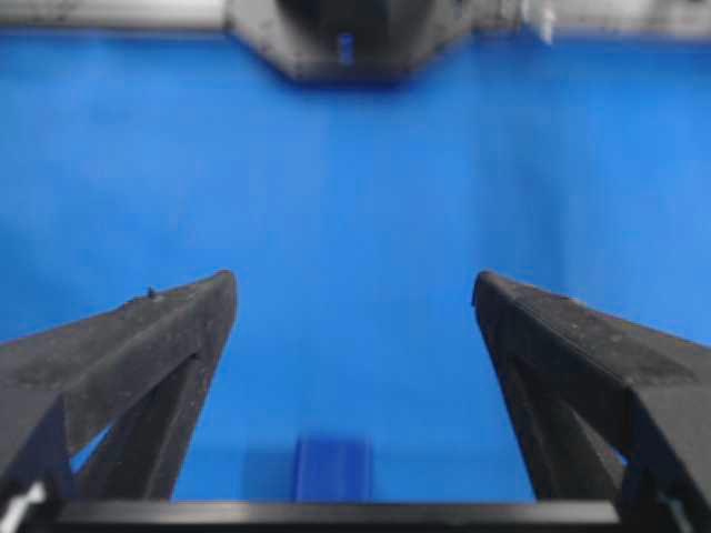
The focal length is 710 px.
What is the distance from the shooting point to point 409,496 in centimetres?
38.4

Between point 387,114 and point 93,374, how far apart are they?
44.2cm

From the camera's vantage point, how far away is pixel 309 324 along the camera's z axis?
43.5 centimetres

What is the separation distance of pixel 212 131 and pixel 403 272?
174mm

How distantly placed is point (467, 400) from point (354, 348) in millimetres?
73

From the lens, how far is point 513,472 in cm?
39.2

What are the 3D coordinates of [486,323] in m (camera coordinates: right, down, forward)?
(0.032, 0.014, 0.157)

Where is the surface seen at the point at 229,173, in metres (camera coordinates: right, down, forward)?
(-0.079, -0.061, 0.489)

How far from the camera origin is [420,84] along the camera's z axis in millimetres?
531

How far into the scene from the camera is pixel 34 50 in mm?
538

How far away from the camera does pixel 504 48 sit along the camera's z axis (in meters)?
0.545

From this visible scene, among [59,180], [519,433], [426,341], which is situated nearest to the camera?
[519,433]

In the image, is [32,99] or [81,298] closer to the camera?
[81,298]

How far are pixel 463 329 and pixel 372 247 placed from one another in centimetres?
8.0

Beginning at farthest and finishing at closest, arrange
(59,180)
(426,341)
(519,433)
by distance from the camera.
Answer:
(59,180) > (426,341) > (519,433)

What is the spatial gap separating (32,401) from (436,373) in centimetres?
34.7

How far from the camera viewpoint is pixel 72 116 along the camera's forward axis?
20.16 inches

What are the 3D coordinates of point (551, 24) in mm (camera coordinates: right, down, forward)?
(167, -190, 565)

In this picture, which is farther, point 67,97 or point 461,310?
point 67,97

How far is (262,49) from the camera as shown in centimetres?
51.8

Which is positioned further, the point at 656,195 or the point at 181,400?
the point at 656,195

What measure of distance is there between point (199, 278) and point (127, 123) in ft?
0.462

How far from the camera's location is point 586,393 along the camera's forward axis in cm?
10.3
